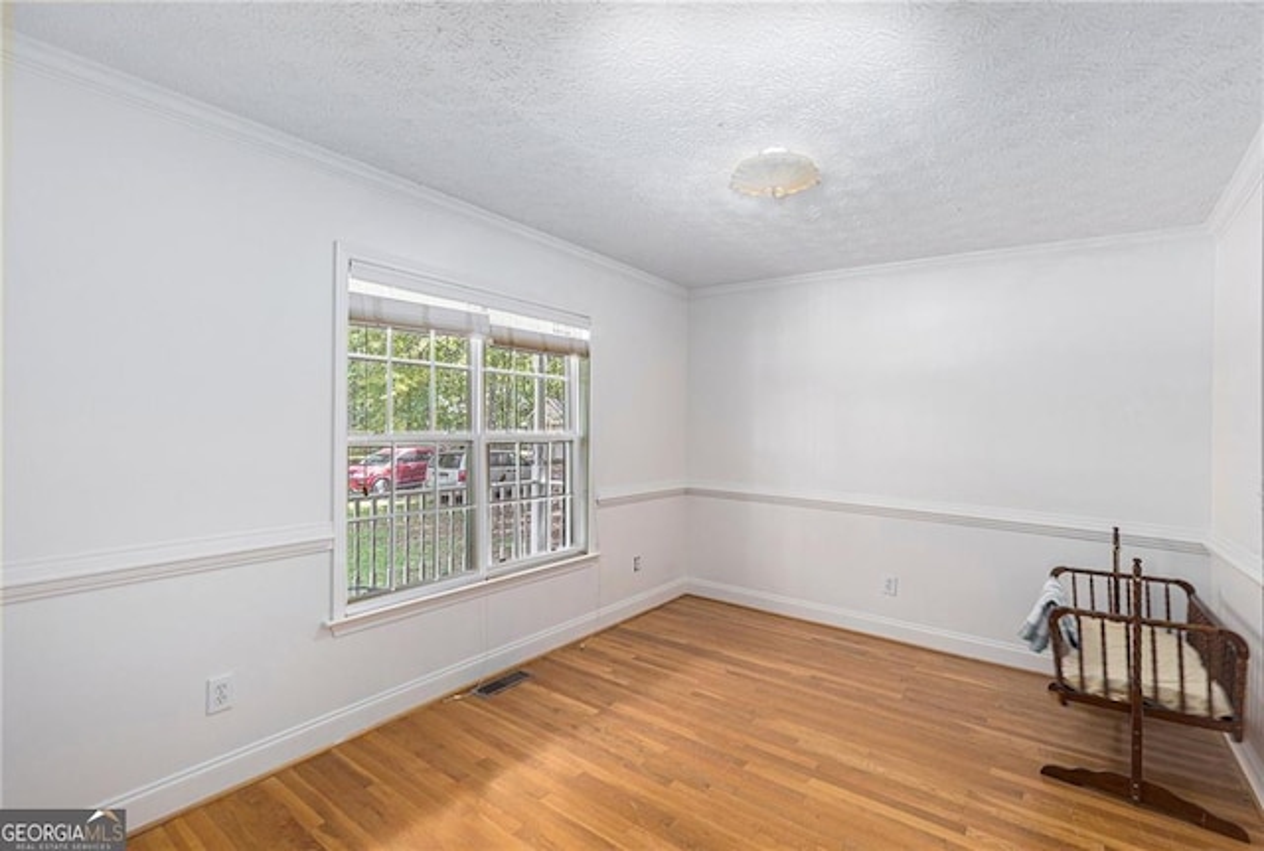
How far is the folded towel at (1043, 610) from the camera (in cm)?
251.6
